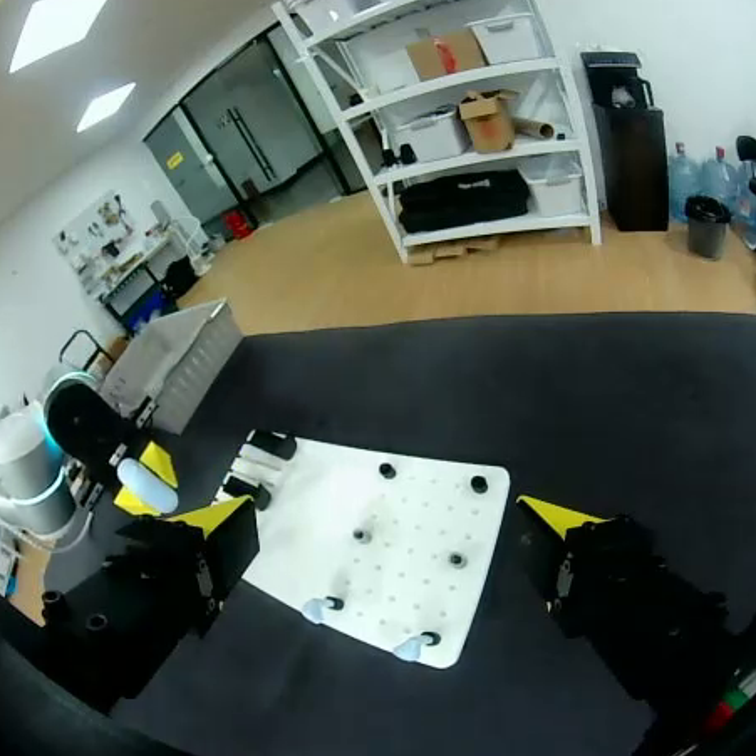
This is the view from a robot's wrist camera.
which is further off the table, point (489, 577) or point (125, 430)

point (125, 430)

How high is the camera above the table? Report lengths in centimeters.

26.2

